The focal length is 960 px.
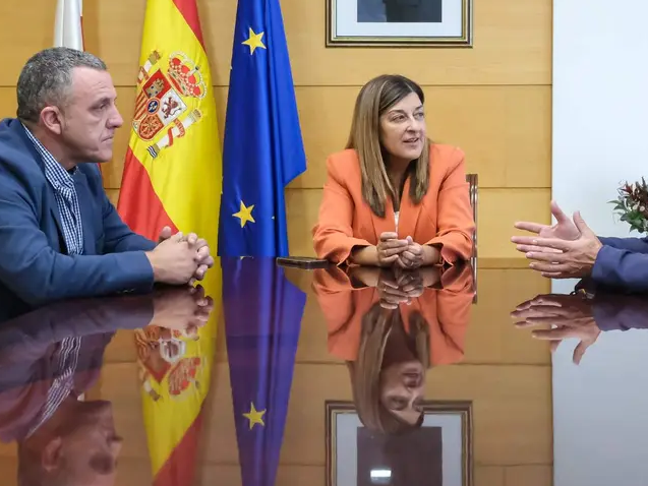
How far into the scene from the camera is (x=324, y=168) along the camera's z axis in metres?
4.51

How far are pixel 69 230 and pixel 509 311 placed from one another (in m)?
1.13

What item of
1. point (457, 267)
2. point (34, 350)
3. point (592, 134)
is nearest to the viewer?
point (34, 350)

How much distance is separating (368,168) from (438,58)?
1.44m

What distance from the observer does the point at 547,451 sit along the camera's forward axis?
805 millimetres

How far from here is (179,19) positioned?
4.33 metres

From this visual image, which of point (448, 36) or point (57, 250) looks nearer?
point (57, 250)

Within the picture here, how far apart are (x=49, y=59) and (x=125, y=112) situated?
224 cm

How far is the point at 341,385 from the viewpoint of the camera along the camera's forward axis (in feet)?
3.51

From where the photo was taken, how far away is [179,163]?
169 inches

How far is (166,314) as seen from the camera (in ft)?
5.64

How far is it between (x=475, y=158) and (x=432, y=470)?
3816 millimetres

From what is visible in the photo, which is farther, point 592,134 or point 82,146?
point 592,134

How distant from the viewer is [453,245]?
2.80 m

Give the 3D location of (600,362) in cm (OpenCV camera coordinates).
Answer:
(35, 15, 121)

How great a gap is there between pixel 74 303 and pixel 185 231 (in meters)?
2.39

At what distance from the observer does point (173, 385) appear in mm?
1089

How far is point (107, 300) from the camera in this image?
1.97 meters

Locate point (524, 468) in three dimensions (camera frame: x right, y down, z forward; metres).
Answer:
(0.16, 0.18, 0.76)

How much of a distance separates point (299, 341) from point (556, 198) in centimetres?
326

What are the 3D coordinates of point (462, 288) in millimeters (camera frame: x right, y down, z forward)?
(308, 101, 2118)

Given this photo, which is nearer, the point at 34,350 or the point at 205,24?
the point at 34,350

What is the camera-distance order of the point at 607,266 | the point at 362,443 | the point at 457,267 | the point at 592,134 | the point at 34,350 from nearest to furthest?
the point at 362,443, the point at 34,350, the point at 607,266, the point at 457,267, the point at 592,134
